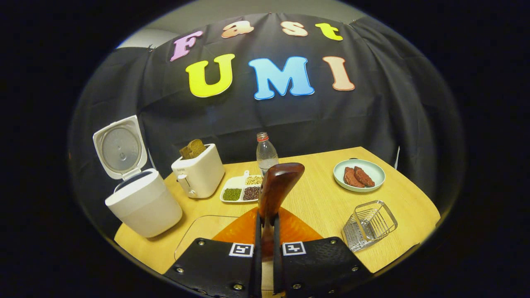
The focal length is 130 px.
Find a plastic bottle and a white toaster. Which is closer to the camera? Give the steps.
Plastic bottle: at (266, 151), depth ~ 36.5 cm
White toaster: at (199, 171), depth ~ 41.0 cm
Depths: 36.5 < 41.0
Closer to the camera: plastic bottle
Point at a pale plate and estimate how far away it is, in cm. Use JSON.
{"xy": [370, 168], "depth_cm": 41.0}
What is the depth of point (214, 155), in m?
0.536
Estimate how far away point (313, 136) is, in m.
0.772
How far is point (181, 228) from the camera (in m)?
0.283
